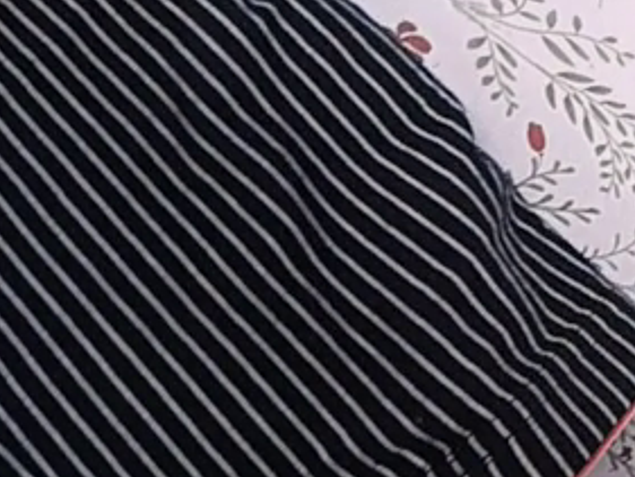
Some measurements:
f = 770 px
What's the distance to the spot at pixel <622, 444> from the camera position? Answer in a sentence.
In this image, the depth of the spot at pixel <622, 444> is roughly 19.7 centimeters.
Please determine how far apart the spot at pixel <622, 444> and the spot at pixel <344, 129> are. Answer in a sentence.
As the crow flies, the spot at pixel <622, 444> to the spot at pixel <344, 129> is 11.4 centimeters.
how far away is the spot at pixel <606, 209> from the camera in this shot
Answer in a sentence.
The distance from the camera to the spot at pixel <606, 209> is 22.0 centimeters.
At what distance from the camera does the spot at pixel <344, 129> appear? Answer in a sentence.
The range from the camera to the spot at pixel <344, 129> is 20.0 centimeters.
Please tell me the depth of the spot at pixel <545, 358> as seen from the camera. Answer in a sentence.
Measured from the camera, the spot at pixel <545, 358> is 19.0 centimeters away.
